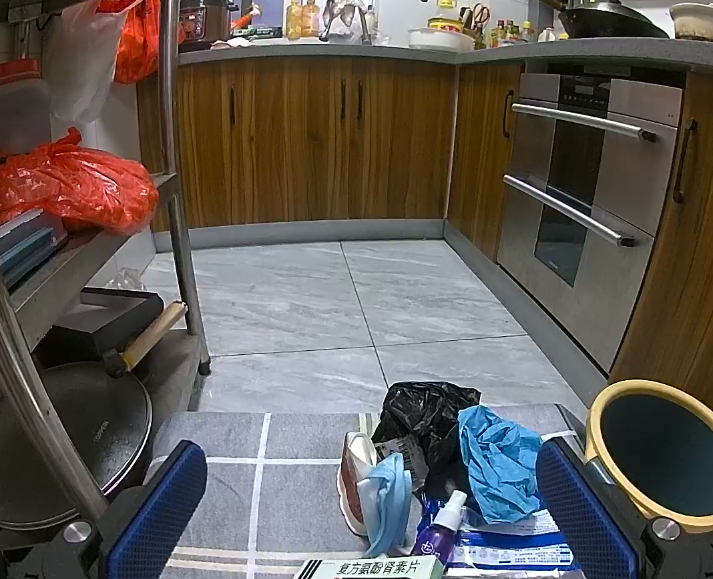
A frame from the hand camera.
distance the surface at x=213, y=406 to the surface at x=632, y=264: 0.9 m
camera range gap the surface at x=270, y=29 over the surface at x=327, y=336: 0.7 m
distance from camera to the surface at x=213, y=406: 0.8 m
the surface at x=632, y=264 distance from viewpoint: 0.7 m
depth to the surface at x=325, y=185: 1.6 m
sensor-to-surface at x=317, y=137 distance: 1.5 m
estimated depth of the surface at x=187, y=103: 1.3 m
